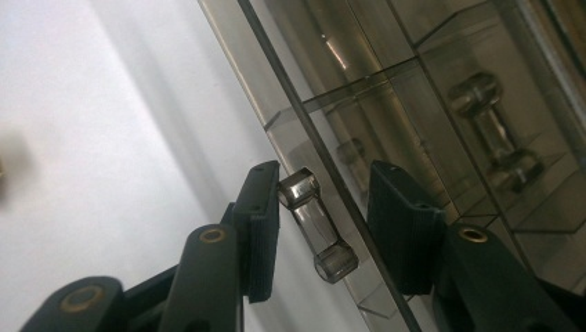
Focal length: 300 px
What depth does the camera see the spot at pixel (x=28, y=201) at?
11.7 centimetres
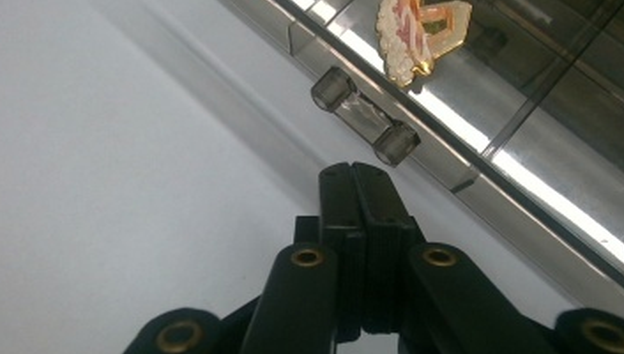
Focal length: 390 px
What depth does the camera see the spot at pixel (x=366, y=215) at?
7.8 centimetres
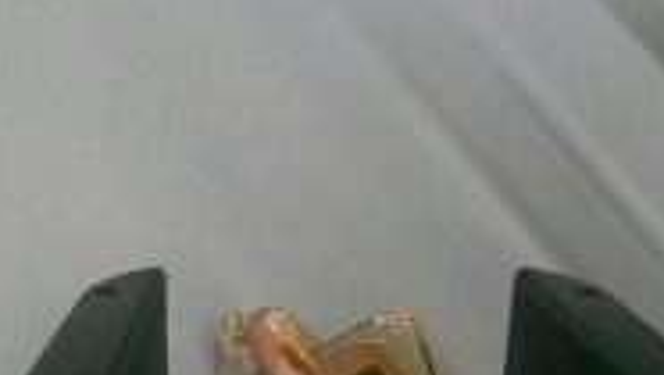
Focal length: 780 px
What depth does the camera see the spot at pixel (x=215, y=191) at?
13.2 centimetres
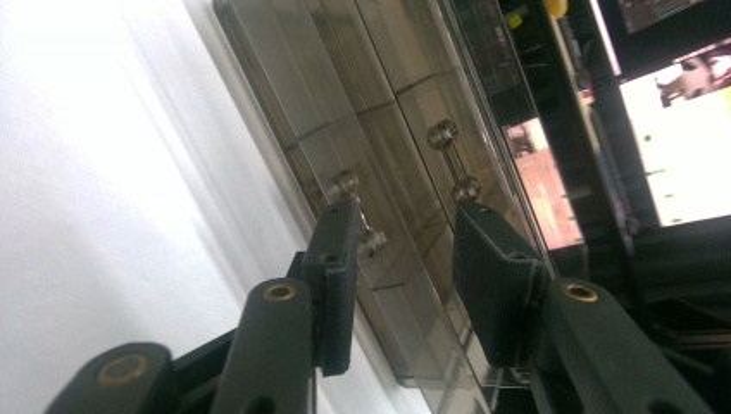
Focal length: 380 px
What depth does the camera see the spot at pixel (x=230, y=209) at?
16.2 centimetres
